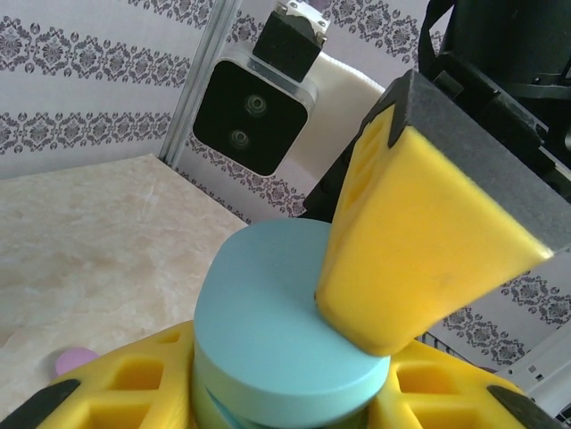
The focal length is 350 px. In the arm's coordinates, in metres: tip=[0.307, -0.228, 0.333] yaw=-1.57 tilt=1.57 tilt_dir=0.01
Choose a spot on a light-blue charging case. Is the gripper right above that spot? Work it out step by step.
Light-blue charging case: pixel (277, 322)
Going straight down, the gripper lands at: (282, 345)
Offset right in the image ≈ -0.011 m
Offset up in the image ≈ -0.016 m, ignoring height (the point only appears above the landing spot because of the viewpoint)
Image right, in the arm's axes = (cos(yaw), sin(yaw)) = (cos(-1.57), sin(-1.57)) = (0.001, -1.000)
Image up, in the arm's axes = (-sin(yaw), cos(yaw)) = (1.000, 0.001)
Move = offset right * image right + offset up * image up = -0.011 * (0.001, -1.000) + (-0.016) * (1.000, 0.001) = (-0.016, 0.011) m
Target = tip + move = (0.307, -0.228) + (-0.016, 0.011) = (0.291, -0.217) m
Length of the move = sqrt((-0.016)^2 + 0.011^2) = 0.019 m
Lined up (within 0.02 m)? 0.019 < 0.02, so yes
